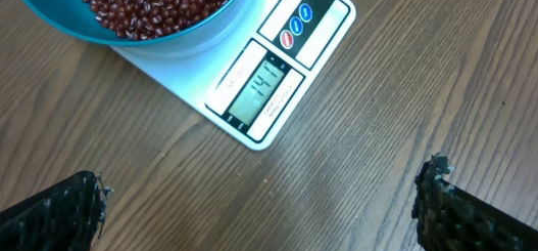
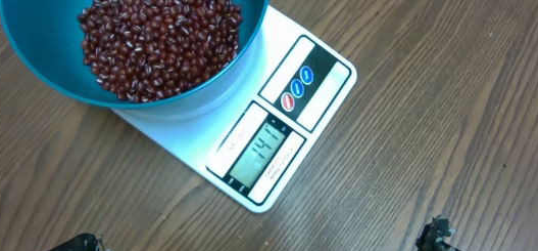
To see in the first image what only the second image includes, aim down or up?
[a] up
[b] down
a

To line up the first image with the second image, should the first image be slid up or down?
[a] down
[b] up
a

